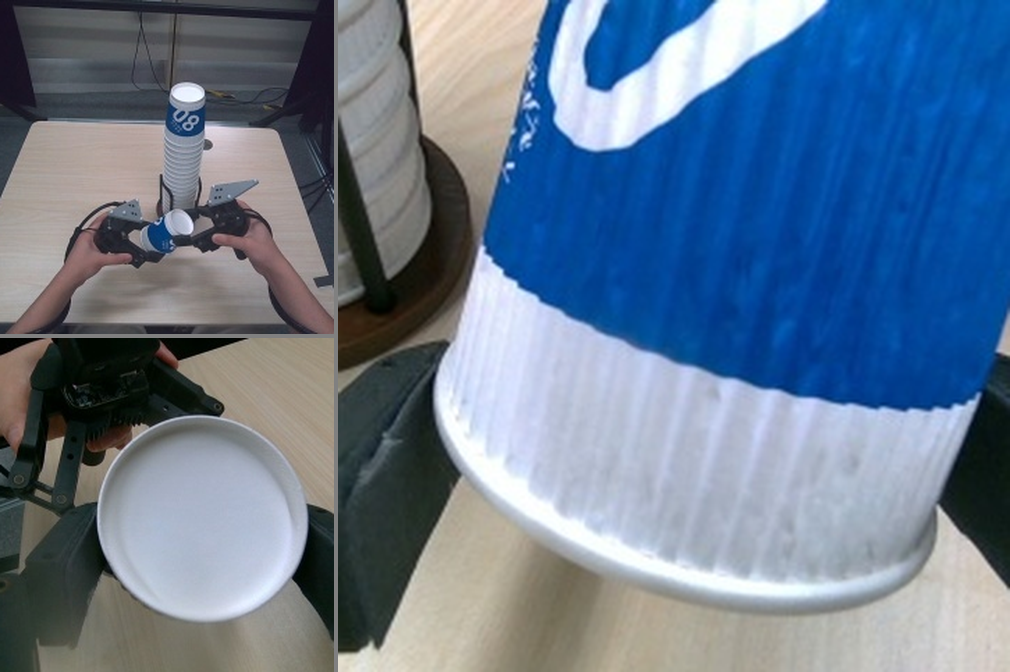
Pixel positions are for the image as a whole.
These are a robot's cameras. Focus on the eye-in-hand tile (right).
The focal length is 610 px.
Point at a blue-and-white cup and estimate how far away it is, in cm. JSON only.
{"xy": [764, 281], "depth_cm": 5.5}
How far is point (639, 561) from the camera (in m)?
0.061
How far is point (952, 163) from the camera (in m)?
0.052
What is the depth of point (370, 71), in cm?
13.3
